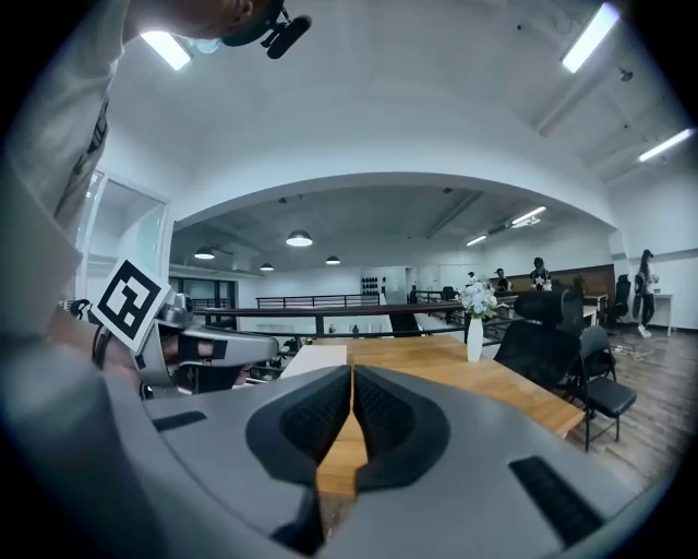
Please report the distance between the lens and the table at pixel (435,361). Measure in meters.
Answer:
0.711
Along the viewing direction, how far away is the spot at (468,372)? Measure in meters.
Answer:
0.560
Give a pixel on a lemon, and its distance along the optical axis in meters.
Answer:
no lemon visible
